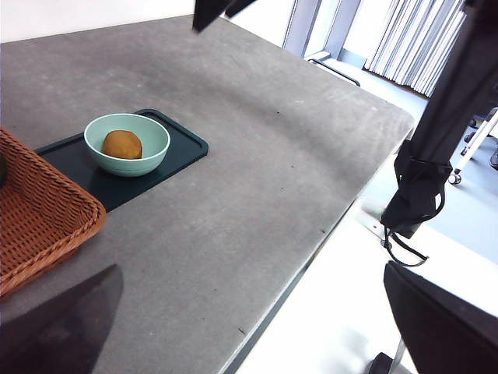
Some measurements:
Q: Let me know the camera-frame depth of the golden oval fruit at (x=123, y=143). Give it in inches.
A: 20.8 in
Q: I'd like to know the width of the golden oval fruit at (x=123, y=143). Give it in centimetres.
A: 5.4 cm
